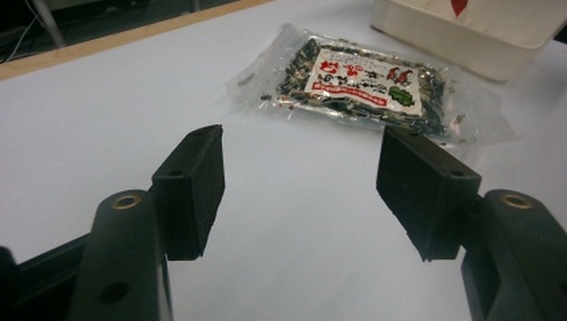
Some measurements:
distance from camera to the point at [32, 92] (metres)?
Approximately 0.287 metres
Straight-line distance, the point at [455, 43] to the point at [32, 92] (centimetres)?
Approximately 48.6 centimetres
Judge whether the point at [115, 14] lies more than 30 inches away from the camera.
Yes
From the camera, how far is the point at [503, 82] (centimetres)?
Approximately 37.5 centimetres
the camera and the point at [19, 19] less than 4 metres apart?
Yes
